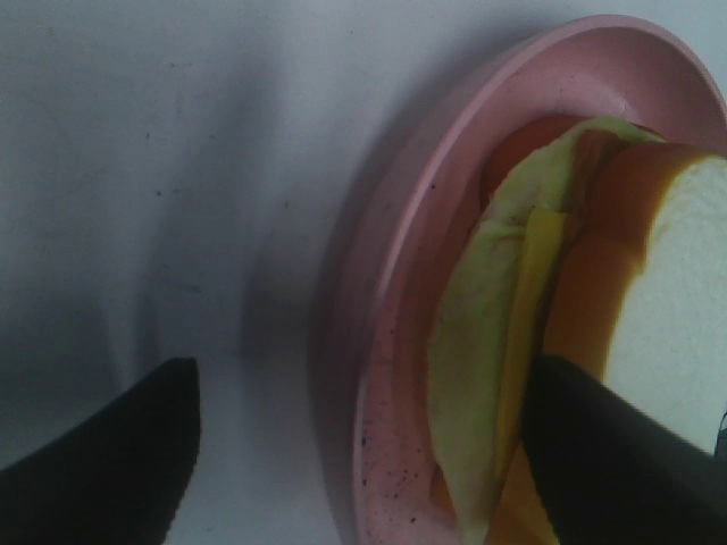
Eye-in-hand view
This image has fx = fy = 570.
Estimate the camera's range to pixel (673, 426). Estimated at 18.3 cm.
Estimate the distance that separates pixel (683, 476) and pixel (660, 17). They're about 23.2 cm apart.
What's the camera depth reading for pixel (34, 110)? About 11.0 cm.
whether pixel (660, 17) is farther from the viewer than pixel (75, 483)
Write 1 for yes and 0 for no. 1
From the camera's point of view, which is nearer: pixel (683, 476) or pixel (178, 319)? That's pixel (683, 476).
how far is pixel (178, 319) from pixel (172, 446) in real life Around 3.8 cm.
